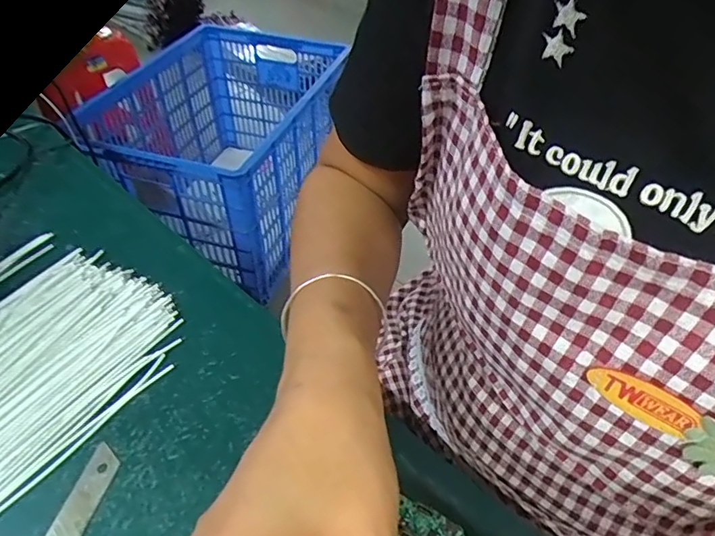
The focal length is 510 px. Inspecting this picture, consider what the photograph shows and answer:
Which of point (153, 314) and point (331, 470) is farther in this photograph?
point (153, 314)

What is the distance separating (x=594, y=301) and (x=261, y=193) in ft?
3.163

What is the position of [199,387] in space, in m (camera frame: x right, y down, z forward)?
(-0.099, 0.074, 0.318)

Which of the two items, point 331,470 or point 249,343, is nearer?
point 331,470

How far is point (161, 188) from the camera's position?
108.2cm

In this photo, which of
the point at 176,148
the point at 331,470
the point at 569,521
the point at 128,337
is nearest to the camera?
the point at 331,470

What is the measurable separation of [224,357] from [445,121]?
201mm

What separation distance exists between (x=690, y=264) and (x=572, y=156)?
0.195 ft

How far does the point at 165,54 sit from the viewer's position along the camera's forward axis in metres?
1.352

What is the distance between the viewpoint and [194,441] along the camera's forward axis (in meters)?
0.294

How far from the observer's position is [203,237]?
1.188m

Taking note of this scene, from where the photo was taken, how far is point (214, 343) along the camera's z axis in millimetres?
340

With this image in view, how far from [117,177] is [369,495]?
3.536 ft

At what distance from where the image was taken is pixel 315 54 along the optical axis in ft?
4.785

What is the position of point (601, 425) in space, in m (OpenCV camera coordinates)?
(0.105, 0.068, 0.219)

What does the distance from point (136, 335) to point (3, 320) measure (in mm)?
86

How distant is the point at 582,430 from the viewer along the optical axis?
22.7cm

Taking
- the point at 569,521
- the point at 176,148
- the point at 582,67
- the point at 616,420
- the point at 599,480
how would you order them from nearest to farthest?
1. the point at 582,67
2. the point at 616,420
3. the point at 599,480
4. the point at 569,521
5. the point at 176,148

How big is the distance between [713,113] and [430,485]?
0.215 m

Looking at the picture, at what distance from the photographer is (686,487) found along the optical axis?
0.693 feet

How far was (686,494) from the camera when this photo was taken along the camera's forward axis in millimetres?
214

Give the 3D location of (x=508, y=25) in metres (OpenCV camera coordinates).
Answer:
(0.062, -0.099, 0.209)

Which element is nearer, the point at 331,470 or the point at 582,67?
the point at 331,470
